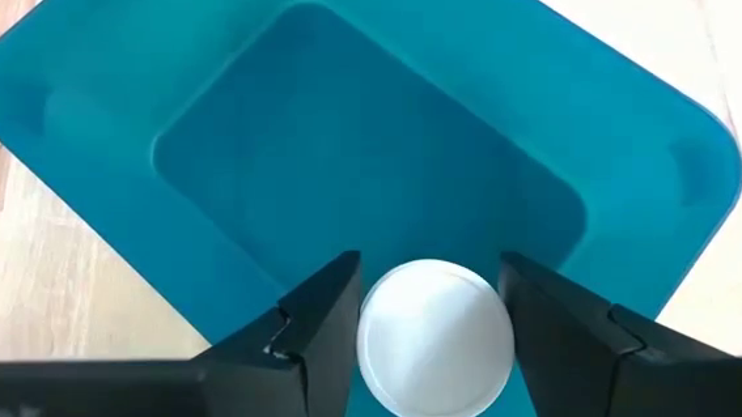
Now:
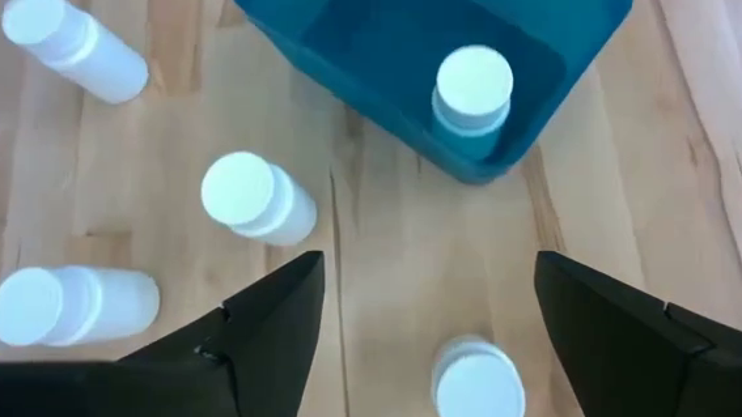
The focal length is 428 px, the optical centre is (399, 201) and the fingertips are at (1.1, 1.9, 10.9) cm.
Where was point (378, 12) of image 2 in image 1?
[295, 104]
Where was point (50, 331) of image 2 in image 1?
out of view
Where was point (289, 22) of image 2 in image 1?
[138, 120]
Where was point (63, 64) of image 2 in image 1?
out of view
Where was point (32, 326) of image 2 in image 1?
out of view
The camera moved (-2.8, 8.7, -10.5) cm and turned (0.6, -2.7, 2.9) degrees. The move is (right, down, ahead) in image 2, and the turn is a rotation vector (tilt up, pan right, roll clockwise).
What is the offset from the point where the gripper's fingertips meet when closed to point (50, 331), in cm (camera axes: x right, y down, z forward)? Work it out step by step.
Same point in image 1: out of view, so can't triangulate
Depth ≈ 19.2 cm
Right of the camera ≈ -15.9 cm
Down from the camera ≈ 5.9 cm
From the fingertips = (right, down, depth) - fingertips = (-15.9, 5.9, 19.2) - (1.1, 1.9, 10.9) = (-17.0, 4.0, 8.3) cm
Would closing now pinch that exact spot? no
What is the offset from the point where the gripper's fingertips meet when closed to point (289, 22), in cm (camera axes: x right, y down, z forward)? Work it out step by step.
Same point in image 1: (138, 120)
Lens distortion: small
With the camera's turn undone = (138, 120) rotated by (-0.6, 2.7, -2.9) degrees = (162, 139)
Disparity in x = 162 - 289 = -127 px
Pixels from centre = 162 - 399 = -237 px
Depth = (focal length · move right - pixels from centre · move ahead) / disparity = (428 · (-2.8) - (-237) · (-10.5)) / (-127) = (-1198.4 - 2488.5) / (-127) = -3686.9 / (-127) = 29.0 cm
Right of the camera = (x - centre x) · depth / focal length = (289 - 399) · 29.0 / 428 = -7.5 cm
Down from the camera = (y - centre y) · depth / focal length = (22 - 201) · 29.0 / 428 = -12.1 cm
From the fingertips = (right, down, depth) - fingertips = (-7.5, -12.1, 29.0) - (1.1, 1.9, 10.9) = (-8.6, -14.0, 18.1) cm
Would closing now pinch that exact spot? no
